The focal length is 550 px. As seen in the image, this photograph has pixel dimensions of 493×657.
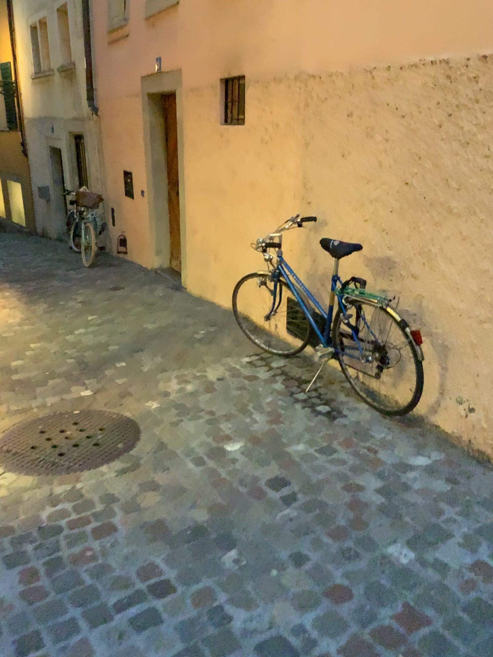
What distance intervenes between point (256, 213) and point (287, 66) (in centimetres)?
110

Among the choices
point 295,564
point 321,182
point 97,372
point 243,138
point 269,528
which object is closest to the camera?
point 295,564

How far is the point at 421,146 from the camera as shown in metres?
2.68

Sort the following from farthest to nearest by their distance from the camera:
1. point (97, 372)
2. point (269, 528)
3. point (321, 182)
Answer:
1. point (97, 372)
2. point (321, 182)
3. point (269, 528)

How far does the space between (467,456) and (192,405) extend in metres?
1.50

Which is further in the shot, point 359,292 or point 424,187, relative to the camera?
point 359,292

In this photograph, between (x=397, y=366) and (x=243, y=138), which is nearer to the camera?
(x=397, y=366)

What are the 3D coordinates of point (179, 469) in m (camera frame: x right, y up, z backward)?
(-0.30, -0.68, -2.51)

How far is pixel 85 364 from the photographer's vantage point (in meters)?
3.89

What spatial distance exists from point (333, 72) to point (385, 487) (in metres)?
2.38

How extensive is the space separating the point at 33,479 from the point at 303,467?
120cm

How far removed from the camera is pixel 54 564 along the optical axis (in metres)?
1.86

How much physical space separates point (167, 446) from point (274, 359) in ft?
4.52

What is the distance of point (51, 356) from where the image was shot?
13.3 ft

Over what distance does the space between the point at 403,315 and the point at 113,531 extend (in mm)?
1847

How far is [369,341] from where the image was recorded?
3098 mm

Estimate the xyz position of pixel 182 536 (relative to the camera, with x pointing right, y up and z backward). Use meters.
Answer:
(-0.23, -0.79, -2.02)

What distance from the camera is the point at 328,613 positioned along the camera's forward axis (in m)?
1.68

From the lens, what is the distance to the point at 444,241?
8.57 feet

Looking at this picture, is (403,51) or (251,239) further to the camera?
(251,239)

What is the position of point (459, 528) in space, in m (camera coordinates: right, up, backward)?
(0.81, -0.79, -2.08)

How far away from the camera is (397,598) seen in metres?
1.75

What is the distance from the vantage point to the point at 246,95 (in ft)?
14.0
